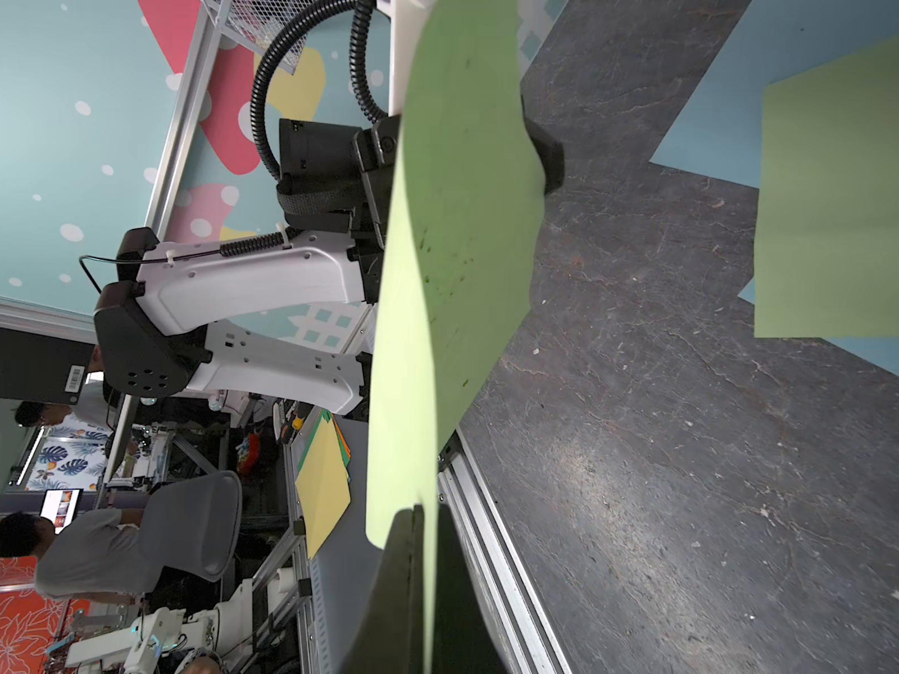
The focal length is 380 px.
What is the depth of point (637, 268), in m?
0.391
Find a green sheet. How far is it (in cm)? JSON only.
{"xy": [861, 197], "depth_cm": 27.3}
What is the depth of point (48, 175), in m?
0.528
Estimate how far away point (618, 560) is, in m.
0.345
